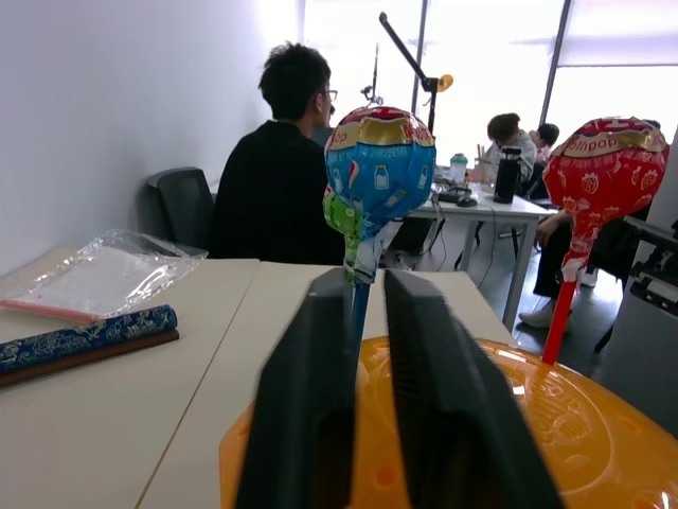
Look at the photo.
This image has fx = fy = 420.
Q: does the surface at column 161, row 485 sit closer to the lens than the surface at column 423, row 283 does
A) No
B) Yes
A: A
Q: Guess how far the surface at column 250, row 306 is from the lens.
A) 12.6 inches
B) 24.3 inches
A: B
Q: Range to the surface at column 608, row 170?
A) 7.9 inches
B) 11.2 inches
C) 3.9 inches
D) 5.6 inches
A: D
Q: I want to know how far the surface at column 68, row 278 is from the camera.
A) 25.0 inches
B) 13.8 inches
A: A
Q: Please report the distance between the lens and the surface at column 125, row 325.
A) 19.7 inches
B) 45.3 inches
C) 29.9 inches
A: A
